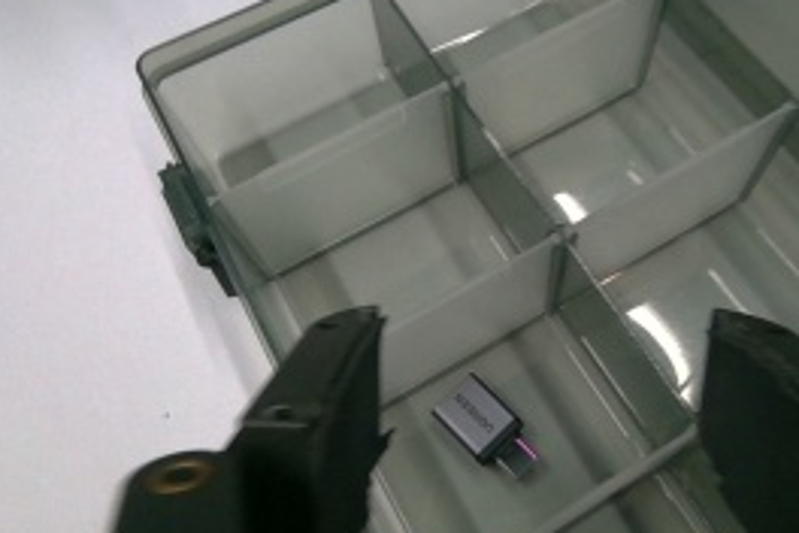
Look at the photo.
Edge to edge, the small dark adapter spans 0.014 meters.
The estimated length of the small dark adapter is 0.027 meters.
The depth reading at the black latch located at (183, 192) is 0.156 meters.
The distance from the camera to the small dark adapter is 0.160 meters.
